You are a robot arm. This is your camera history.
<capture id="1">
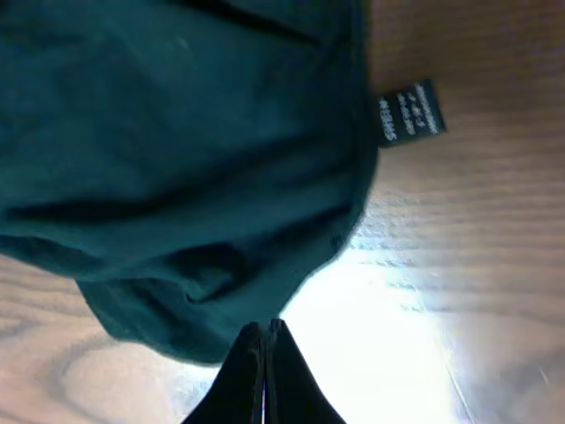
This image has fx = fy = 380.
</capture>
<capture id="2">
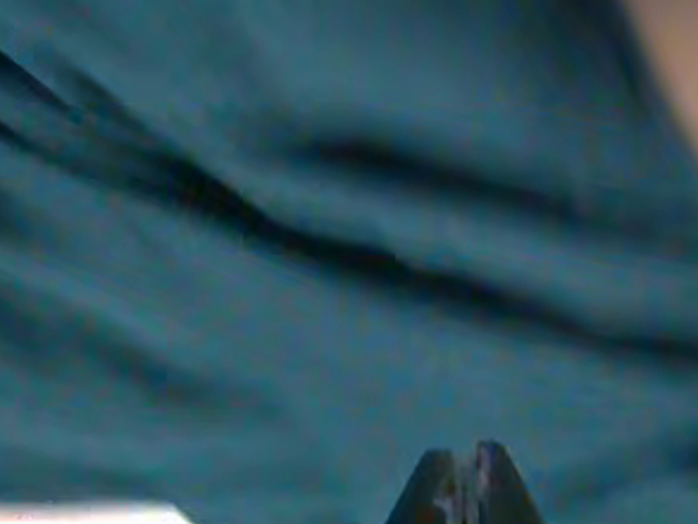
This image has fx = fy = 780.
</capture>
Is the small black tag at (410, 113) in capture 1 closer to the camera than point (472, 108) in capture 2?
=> Yes.
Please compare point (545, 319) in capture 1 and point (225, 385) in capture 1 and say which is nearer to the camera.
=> Point (225, 385) in capture 1.
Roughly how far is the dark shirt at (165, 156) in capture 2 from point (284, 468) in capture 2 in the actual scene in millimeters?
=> 92 mm.
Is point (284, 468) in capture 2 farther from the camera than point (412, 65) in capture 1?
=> Yes.
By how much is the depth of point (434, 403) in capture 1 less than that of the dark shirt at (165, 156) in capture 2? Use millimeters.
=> 46 mm.
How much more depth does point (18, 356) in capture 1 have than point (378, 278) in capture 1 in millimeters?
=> 59 mm.
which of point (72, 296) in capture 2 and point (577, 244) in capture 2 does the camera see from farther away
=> Point (72, 296) in capture 2.
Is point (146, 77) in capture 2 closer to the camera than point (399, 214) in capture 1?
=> No.
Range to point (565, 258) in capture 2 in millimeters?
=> 200 mm.
